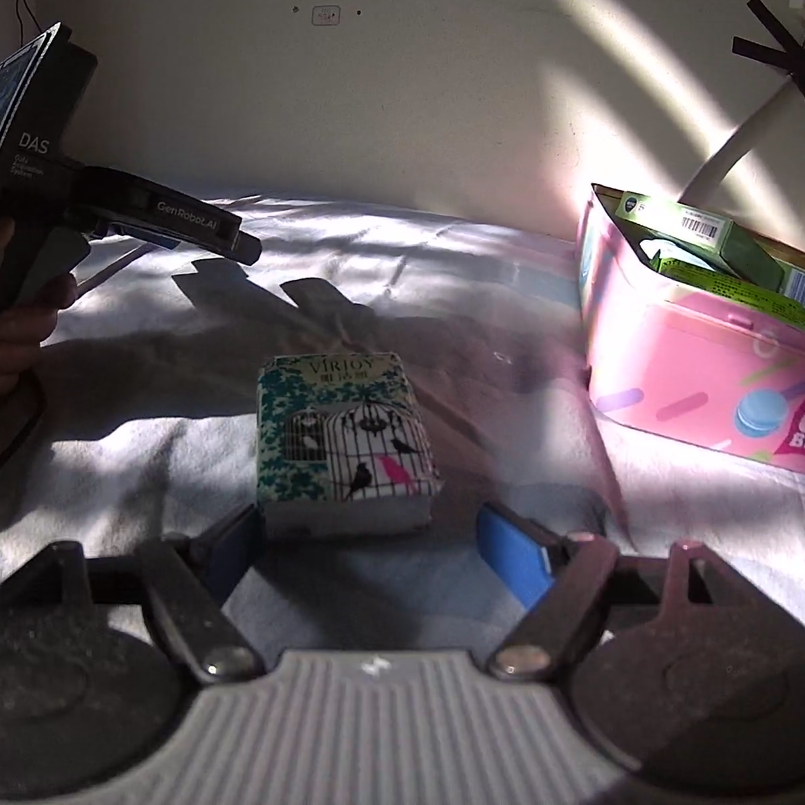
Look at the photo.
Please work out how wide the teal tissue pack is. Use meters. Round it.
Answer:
About 0.05 m across.
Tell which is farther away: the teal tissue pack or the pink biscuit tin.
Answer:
The pink biscuit tin lies farther out.
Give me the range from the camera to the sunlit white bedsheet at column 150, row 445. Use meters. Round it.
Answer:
Somewhere near 0.18 m.
